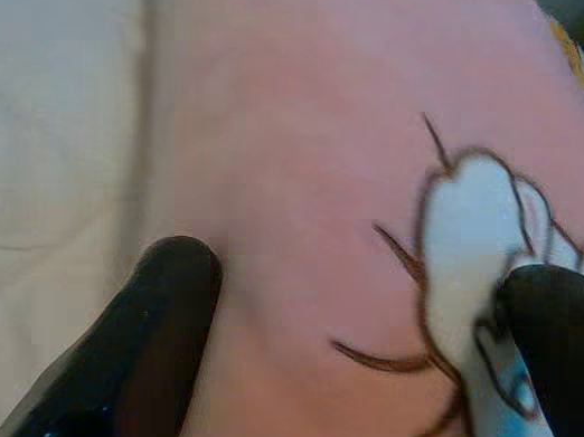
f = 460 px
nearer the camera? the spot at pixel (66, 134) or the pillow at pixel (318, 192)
I'd say the pillow at pixel (318, 192).
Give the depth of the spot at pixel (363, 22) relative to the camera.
Roughly 13.0 centimetres from the viewpoint.
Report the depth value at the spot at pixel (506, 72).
It's roughly 14.7 centimetres from the lens.
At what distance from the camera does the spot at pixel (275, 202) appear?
9.7 centimetres, roughly.
